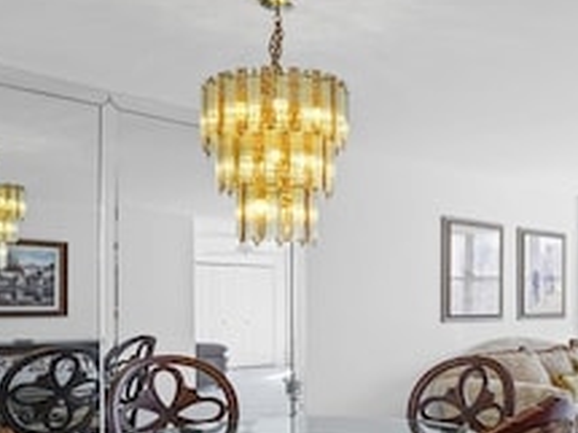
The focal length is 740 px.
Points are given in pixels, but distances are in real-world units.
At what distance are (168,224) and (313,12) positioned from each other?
1611 mm

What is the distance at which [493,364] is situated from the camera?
9.94 ft

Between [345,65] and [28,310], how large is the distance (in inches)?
72.3

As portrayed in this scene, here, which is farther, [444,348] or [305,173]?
[444,348]

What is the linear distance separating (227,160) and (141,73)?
1200 mm

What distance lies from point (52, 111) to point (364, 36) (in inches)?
63.5

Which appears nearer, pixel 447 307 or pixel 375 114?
pixel 375 114

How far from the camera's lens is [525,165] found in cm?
553

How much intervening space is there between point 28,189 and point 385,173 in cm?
251

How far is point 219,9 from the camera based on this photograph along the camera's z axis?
2.93 meters

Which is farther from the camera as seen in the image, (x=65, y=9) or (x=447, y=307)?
(x=447, y=307)

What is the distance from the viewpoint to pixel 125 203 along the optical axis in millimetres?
3989

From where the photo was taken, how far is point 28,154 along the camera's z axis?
12.5ft

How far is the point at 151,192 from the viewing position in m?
4.08

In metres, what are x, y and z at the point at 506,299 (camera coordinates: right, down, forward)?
(1.93, 0.73, 6.24)

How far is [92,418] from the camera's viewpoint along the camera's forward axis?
3.79 meters

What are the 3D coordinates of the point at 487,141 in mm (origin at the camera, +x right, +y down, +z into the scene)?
(1322, -496, 4785)

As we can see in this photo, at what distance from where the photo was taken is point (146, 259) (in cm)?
401

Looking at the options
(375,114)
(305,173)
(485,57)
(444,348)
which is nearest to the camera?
(305,173)

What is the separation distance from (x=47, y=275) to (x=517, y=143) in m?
2.94

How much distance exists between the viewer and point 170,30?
3.17m

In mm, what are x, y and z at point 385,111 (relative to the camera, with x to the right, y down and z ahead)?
(562, -568, 4159)

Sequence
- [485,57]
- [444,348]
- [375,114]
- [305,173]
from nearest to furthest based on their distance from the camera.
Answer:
[305,173] < [485,57] < [375,114] < [444,348]
